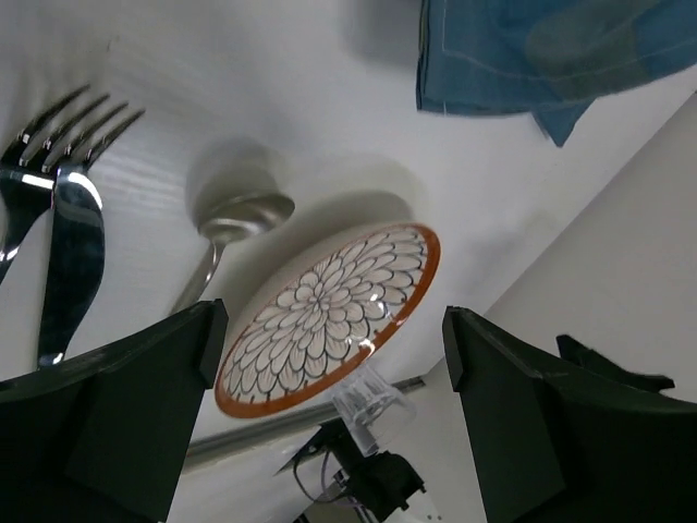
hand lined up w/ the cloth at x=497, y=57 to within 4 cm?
nope
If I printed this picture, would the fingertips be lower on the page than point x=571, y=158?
yep
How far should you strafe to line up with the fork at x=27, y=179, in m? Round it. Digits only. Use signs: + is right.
-0.11
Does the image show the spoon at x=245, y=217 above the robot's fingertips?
yep
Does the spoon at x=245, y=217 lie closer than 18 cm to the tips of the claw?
yep
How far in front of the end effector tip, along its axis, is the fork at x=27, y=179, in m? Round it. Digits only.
0.04
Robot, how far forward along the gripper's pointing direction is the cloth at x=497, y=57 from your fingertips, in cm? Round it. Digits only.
15
